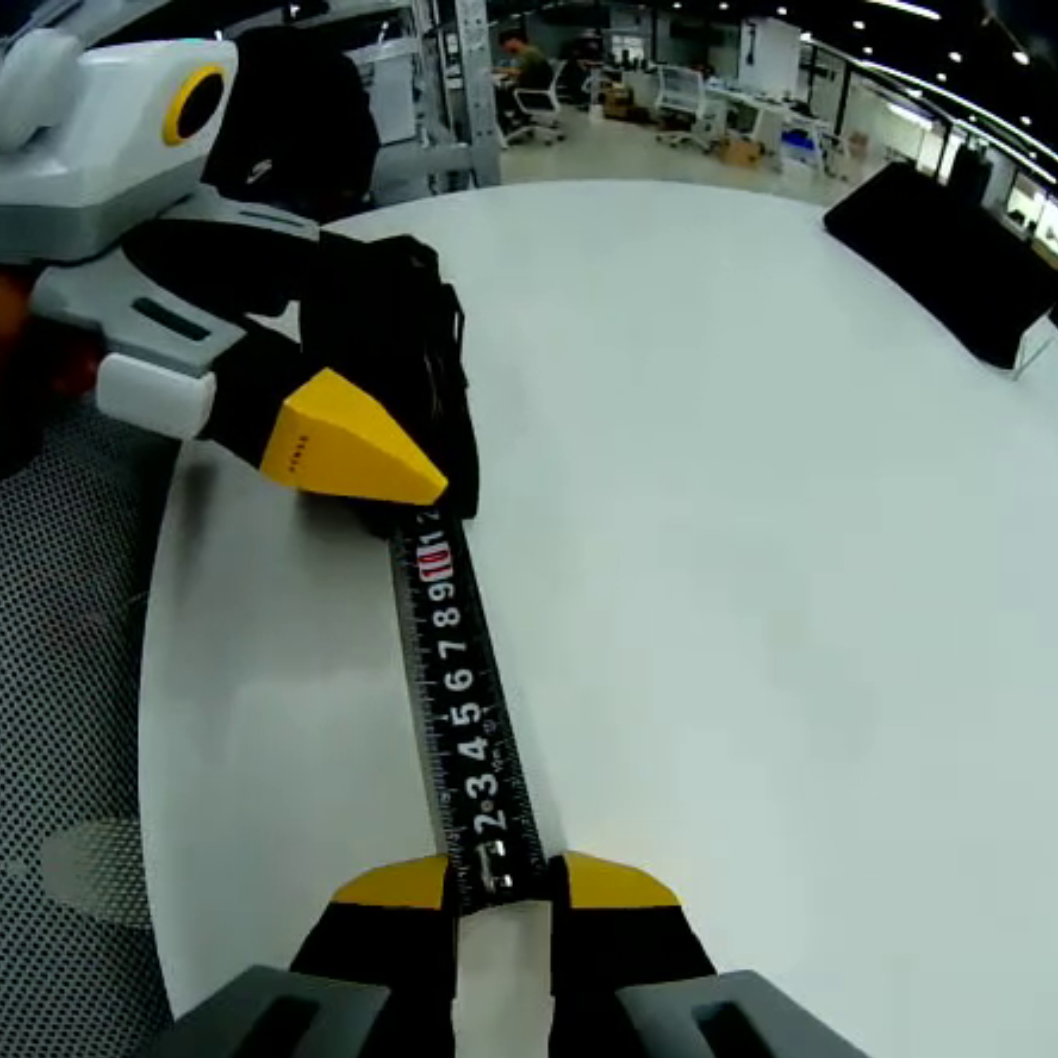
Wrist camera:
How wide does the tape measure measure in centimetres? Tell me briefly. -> Edge to edge, the tape measure spans 2.3 centimeters.
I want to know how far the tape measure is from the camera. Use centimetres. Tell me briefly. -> The tape measure lies at roughly 11.9 centimeters from the camera.
